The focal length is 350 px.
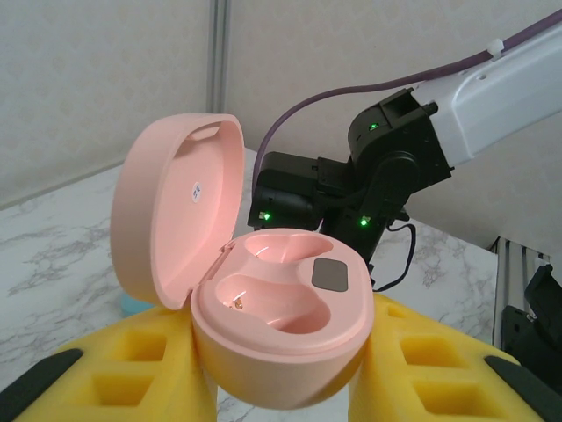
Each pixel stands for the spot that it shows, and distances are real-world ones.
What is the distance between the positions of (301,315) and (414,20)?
699mm

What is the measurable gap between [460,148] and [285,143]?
643mm

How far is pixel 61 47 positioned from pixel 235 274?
0.627 m

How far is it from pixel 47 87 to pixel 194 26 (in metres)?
0.351

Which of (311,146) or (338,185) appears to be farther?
(311,146)

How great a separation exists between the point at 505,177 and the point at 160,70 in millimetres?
726

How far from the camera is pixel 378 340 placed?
68 millimetres

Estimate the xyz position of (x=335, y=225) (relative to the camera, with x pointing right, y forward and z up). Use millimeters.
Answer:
(52, 313, -13)

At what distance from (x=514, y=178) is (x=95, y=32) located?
79.3 centimetres

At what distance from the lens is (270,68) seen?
808 mm

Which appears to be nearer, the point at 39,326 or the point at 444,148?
the point at 444,148

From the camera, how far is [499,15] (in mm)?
556

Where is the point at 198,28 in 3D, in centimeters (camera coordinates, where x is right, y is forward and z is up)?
(-18.0, 77.2, 41.1)

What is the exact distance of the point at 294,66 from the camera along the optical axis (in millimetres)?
775

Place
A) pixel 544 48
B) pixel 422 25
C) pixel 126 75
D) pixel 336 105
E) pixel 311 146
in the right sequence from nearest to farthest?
pixel 544 48, pixel 422 25, pixel 126 75, pixel 336 105, pixel 311 146

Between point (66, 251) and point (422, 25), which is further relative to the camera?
point (422, 25)

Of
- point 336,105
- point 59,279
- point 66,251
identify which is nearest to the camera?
point 59,279

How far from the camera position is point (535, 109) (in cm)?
24.2

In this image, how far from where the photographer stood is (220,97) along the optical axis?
35.69 inches

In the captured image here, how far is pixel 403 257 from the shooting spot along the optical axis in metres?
0.595

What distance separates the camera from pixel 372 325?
73 millimetres

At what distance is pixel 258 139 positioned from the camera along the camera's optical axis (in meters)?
0.913

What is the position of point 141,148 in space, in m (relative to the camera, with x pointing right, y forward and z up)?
(-0.025, 0.062, 0.011)
